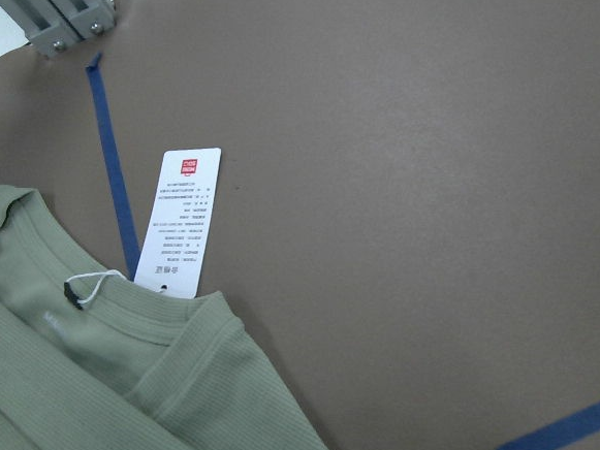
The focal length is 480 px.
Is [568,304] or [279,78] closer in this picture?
[568,304]

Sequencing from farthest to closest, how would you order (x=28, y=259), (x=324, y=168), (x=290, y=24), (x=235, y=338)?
(x=290, y=24) → (x=28, y=259) → (x=324, y=168) → (x=235, y=338)

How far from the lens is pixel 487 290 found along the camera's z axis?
0.232 m

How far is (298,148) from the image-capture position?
11.67 inches

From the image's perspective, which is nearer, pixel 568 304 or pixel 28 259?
pixel 568 304

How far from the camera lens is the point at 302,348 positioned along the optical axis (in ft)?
0.795

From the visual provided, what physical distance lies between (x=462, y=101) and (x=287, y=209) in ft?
0.403

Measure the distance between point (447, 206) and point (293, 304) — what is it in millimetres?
98

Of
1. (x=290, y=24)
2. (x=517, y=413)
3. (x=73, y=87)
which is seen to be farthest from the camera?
(x=73, y=87)

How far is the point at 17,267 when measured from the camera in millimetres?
308

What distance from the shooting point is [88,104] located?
0.357 meters

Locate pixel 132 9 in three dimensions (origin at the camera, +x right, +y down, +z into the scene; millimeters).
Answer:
(-136, -175, 391)

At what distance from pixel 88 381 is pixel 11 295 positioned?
87 millimetres

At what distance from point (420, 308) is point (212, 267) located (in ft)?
0.388

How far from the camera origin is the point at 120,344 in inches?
10.51

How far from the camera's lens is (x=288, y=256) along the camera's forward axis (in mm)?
267

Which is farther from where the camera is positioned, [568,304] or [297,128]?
[297,128]

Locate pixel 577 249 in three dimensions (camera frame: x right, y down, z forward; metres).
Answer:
(0.137, 0.012, 0.231)

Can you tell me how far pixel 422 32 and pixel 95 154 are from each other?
0.237 meters

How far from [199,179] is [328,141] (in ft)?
0.278

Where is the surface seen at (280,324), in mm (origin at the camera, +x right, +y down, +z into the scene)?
(-10, 52, 251)

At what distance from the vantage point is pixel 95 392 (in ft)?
0.833

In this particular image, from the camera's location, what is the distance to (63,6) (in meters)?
0.356
